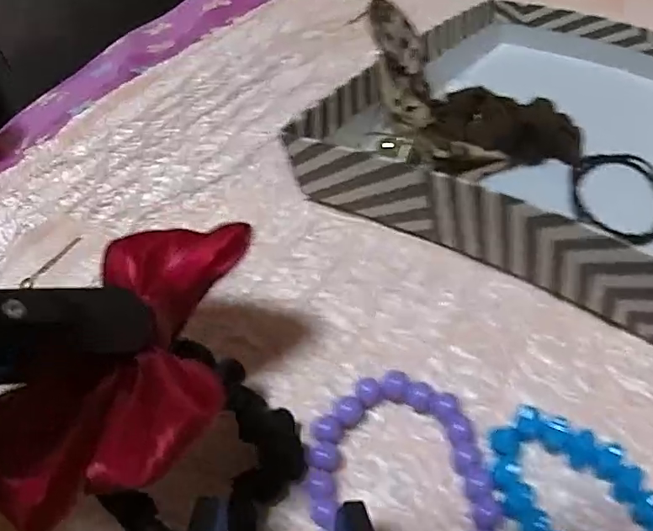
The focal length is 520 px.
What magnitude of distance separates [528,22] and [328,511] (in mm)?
338

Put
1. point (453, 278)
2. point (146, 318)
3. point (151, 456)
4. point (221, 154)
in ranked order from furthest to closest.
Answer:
point (221, 154) > point (453, 278) > point (146, 318) > point (151, 456)

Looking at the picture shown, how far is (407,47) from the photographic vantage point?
245mm

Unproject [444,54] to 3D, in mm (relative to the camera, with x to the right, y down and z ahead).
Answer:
(75, -136, 302)

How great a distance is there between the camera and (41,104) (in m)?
0.595

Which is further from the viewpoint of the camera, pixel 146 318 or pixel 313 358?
pixel 313 358

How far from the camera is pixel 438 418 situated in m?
0.149

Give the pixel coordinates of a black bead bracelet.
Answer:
(271, 446)

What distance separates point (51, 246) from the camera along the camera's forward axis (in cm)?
29.0

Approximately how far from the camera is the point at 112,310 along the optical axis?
4.84 inches

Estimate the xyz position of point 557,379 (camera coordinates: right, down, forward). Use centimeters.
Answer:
(7.5, 3.3, 15.1)

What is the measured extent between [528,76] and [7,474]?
1.097ft

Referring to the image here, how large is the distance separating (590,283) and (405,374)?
7.0 centimetres

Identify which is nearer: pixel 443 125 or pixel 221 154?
pixel 443 125

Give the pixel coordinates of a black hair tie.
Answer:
(620, 199)

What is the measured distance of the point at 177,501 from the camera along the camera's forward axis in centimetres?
14.9

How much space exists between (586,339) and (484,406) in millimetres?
46

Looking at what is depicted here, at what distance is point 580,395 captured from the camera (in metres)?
0.144

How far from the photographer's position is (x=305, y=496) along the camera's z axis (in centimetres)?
14.1
